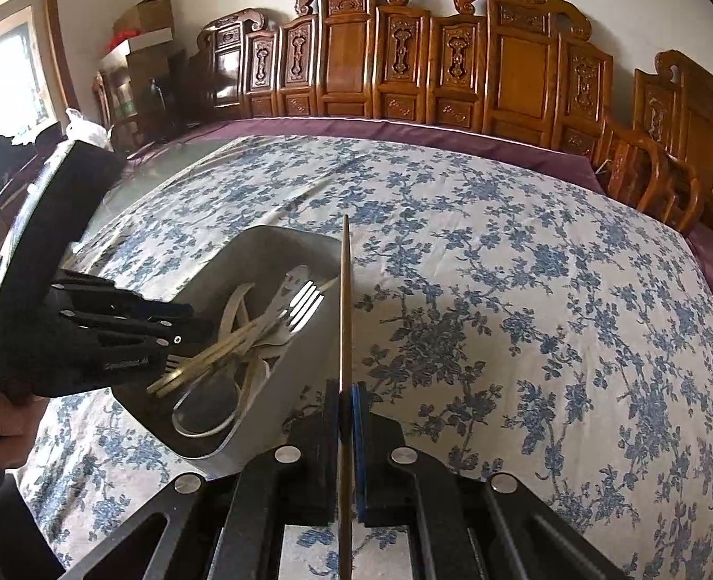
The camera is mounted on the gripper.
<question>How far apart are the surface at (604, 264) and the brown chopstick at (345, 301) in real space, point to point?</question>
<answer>That's roughly 367mm.</answer>
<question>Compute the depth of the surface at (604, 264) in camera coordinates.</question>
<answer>Estimated at 321mm.</answer>
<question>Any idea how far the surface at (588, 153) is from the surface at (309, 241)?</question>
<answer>I get 1155mm.</answer>
